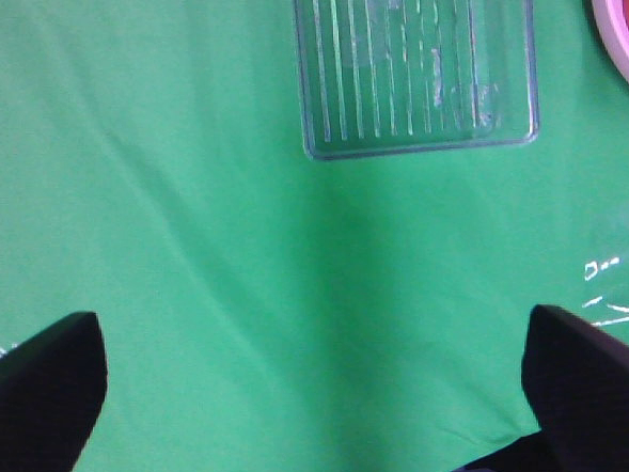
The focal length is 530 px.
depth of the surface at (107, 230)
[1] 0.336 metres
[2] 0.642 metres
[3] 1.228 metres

[1] 0.336 metres

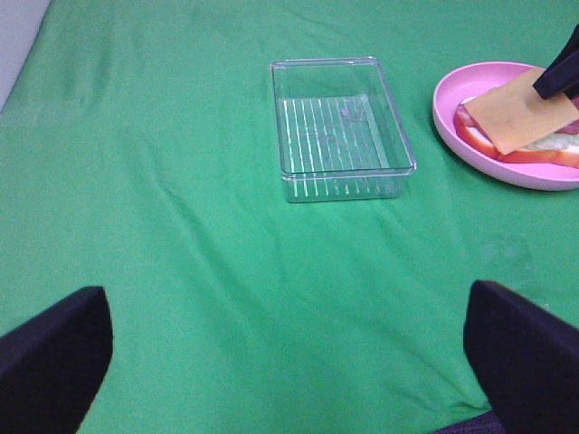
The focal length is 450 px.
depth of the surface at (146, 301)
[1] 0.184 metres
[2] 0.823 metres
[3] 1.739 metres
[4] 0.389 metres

[4] 0.389 metres

